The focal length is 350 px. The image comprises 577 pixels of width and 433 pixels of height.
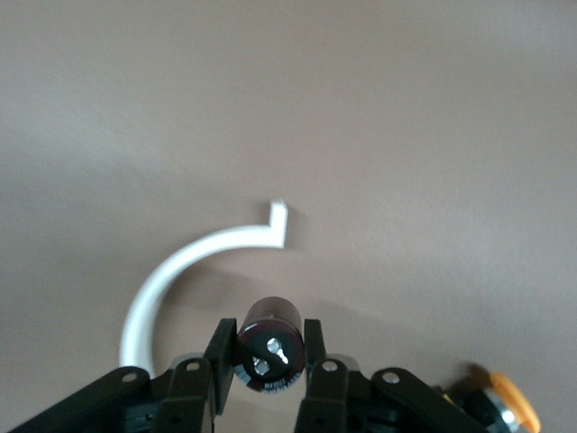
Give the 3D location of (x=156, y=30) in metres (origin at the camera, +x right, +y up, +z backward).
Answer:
(-0.091, 0.129, -0.235)

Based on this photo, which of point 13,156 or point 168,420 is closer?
point 168,420

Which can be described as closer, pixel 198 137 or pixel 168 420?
pixel 168 420

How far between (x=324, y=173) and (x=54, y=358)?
0.722 feet

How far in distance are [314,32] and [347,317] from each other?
0.650 feet

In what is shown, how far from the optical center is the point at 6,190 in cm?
23.1

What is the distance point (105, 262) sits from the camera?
9.19 inches

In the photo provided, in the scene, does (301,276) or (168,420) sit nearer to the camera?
(168,420)

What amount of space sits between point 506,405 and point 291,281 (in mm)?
154

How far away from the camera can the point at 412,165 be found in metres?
0.242

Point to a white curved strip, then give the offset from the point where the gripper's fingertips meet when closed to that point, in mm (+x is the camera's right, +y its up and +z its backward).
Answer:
[178,264], offset (-58, 35, -47)

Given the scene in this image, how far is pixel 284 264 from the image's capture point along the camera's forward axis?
0.238 m

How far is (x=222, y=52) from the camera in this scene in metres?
0.236

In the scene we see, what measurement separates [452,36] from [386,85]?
59 mm

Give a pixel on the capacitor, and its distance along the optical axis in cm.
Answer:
(270, 343), 14.2 cm

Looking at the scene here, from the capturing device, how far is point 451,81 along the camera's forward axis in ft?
0.797

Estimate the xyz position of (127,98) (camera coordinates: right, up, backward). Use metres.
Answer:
(-0.110, 0.082, -0.234)

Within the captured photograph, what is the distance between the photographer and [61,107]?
0.232m

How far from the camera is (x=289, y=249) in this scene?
0.238 metres
